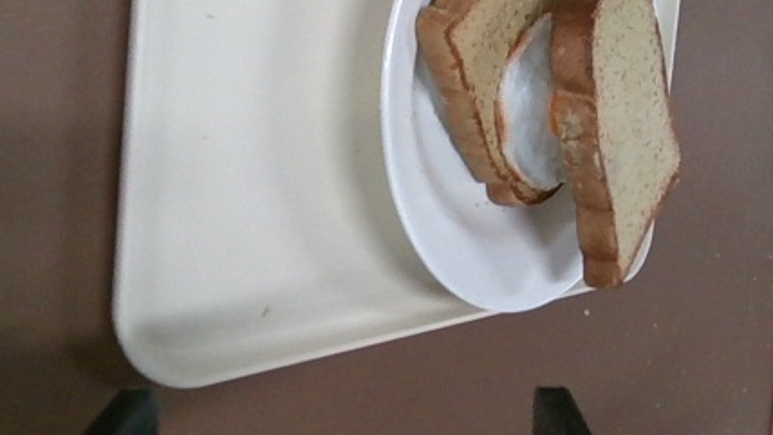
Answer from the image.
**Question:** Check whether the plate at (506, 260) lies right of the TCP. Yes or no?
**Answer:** yes

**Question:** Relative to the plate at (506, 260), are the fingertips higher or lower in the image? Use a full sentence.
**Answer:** In the image, the fingertips appear lower than the plate at (506, 260).

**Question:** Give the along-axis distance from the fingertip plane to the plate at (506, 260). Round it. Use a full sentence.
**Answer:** The fingertips would come level with the plate at (506, 260) after a forward move of 0.21 m.

